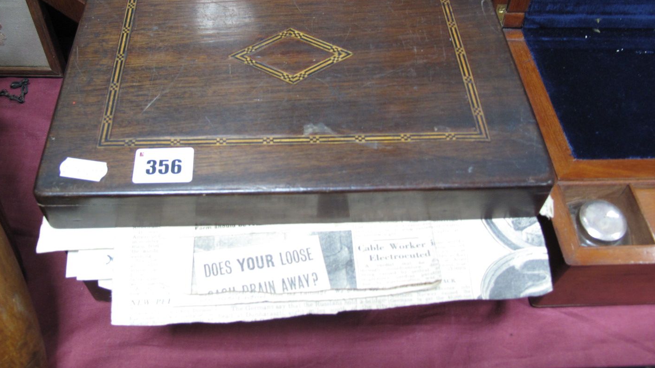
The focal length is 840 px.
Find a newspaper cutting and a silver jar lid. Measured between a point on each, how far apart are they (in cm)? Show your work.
Newspaper cutting: pixel (320, 269), depth ≈ 53.2 cm
Silver jar lid: pixel (603, 221), depth ≈ 56.3 cm
Difference in the image plane ≈ 19.4 cm
Depth difference = 56.3 - 53.2 = 3.1 cm
Total distance = √(difference in the image plane² + depth difference²) = √(19.4² + 3.1²) = 19.6 cm
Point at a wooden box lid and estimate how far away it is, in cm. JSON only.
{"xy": [293, 98], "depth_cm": 55.0}
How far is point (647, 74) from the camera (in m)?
0.667
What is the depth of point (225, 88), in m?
0.557
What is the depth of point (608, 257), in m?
0.537
